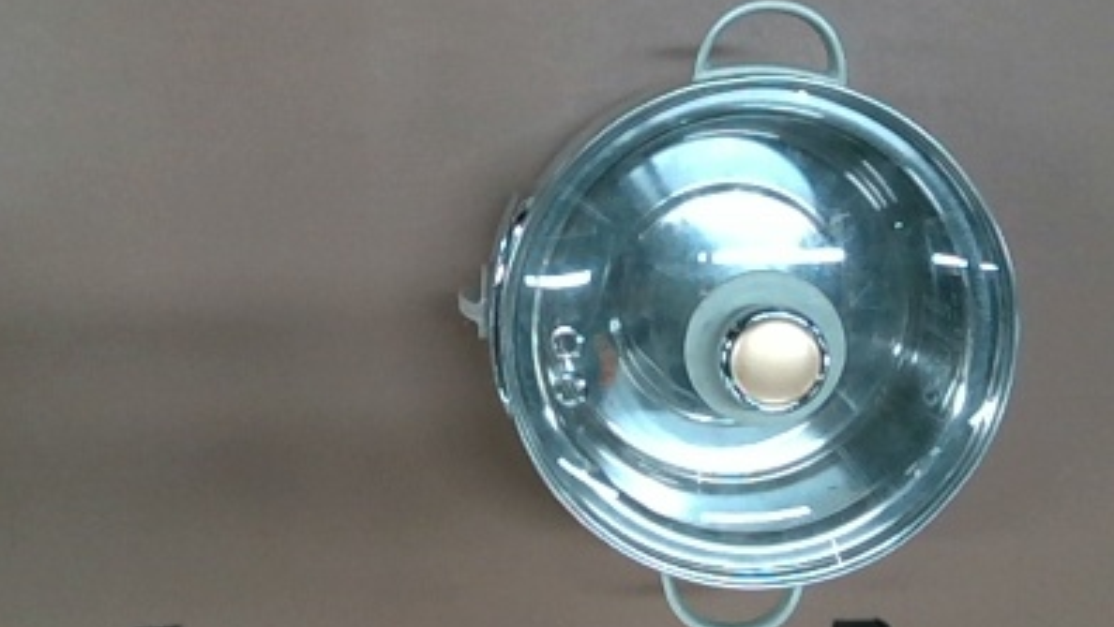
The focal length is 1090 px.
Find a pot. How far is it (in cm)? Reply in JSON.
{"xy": [741, 310], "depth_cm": 47.0}
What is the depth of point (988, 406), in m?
0.52
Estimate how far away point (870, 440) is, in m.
0.56
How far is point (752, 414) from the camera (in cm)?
47.2
